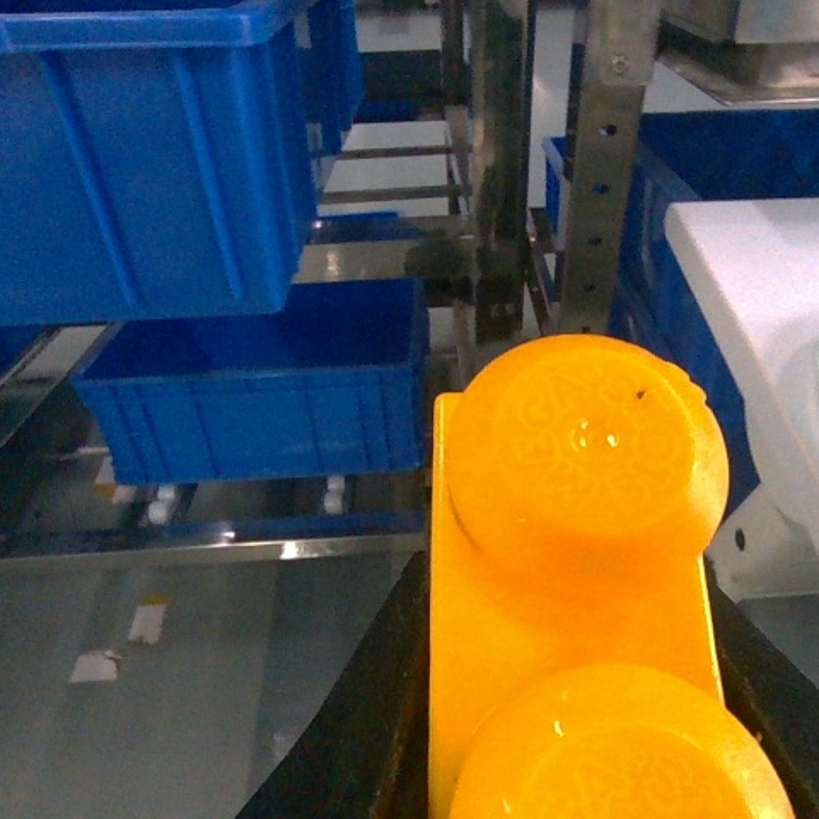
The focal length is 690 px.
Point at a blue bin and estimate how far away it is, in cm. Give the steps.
Location: (301, 391)
Edges: (81, 394), (422, 373)
Span in the image = √((422 - 81)² + (394 - 373)²) = 342 px
True span ≈ 41.8 cm
Distance = focal length · true span / span in the image = 690 · 41.8 / 342 = 84.3 cm
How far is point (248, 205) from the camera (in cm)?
40.3
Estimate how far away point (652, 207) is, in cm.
68.5
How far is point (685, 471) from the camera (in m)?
0.065
